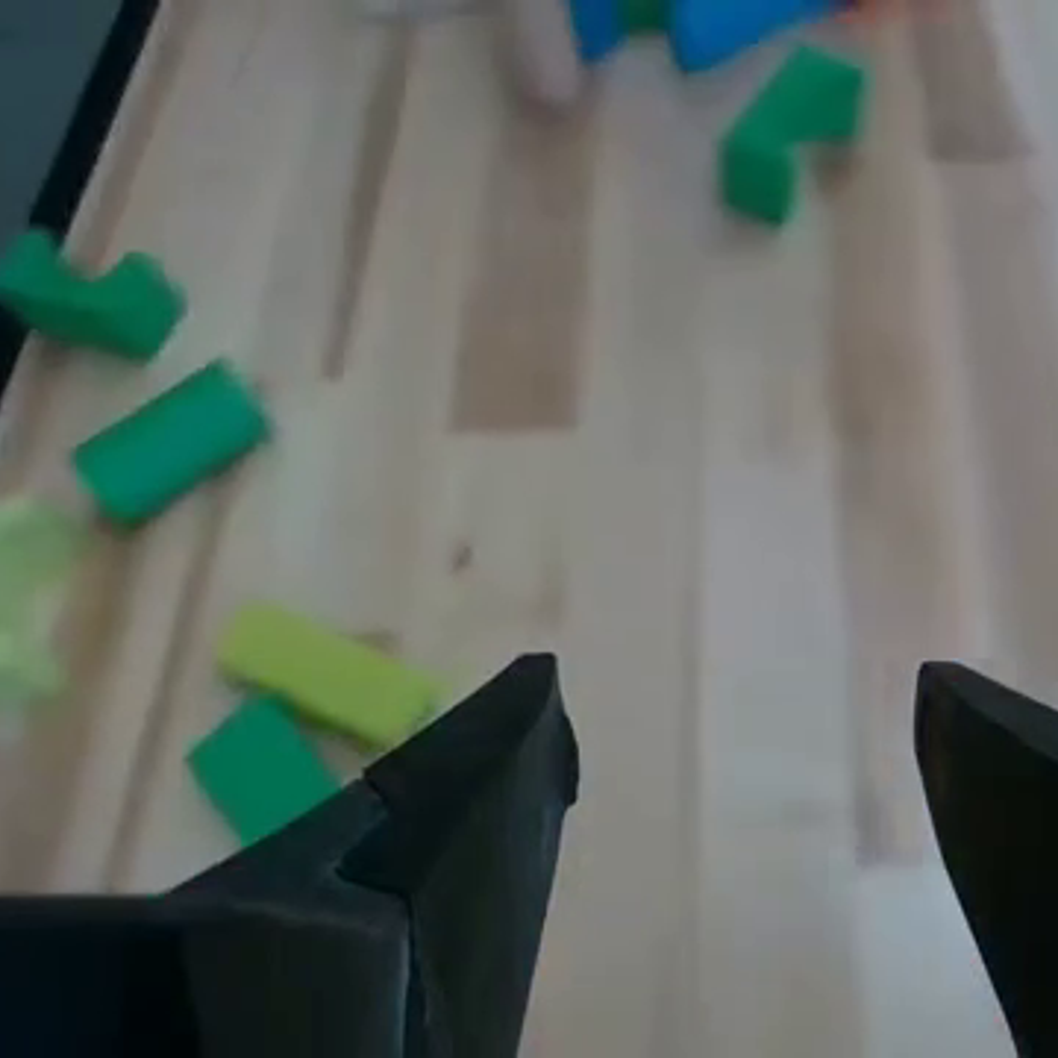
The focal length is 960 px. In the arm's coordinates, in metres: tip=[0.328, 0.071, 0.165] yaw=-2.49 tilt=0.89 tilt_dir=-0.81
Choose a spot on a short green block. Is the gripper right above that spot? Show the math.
Short green block: pixel (116, 312)
Going straight down, the gripper lands at: (779, 918)
Gap right in the picture ≈ -0.228 m
Gap up in the picture ≈ 0.205 m
Picture right, in the arm's axes = (cos(yaw), sin(yaw)) = (cos(-2.49), sin(-2.49)) = (-0.795, -0.606)
Picture up, in the arm's axes = (-sin(yaw), cos(yaw)) = (0.606, -0.795)
Move = gap right × picture right + gap up × picture up = -0.228 × (-0.795, -0.606) + 0.205 × (0.606, -0.795) = (0.305, -0.025) m
New position = tip + move = (0.328, 0.071) + (0.305, -0.025) = (0.633, 0.046) m
Length of the move = √(0.305² + (-0.025)²) = 0.306 m
Lined up (within 0.02 m)? 0.306 ≥ 0.02, so no
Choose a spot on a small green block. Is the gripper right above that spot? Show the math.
Small green block: pixel (753, 163)
Going straight down, the gripper lands at: (779, 918)
Gap right in the picture ≈ 0.008 m (measured parallel to the ground, though from here the point appears left of the landing spot)
Gap up in the picture ≈ 0.251 m
Picture right, in the arm's axes = (cos(yaw), sin(yaw)) = (cos(-2.49), sin(-2.49)) = (-0.795, -0.606)
Picture up, in the arm's axes = (-sin(yaw), cos(yaw)) = (0.606, -0.795)
Move = gap right × picture right + gap up × picture up = 0.008 × (-0.795, -0.606) + 0.251 × (0.606, -0.795) = (0.146, -0.204) m
New position = tip + move = (0.328, 0.071) + (0.146, -0.204) = (0.474, -0.133) m
Length of the move = √(0.146² + (-0.204)²) = 0.251 m
Lined up (within 0.02 m)? 0.251 ≥ 0.02, so no
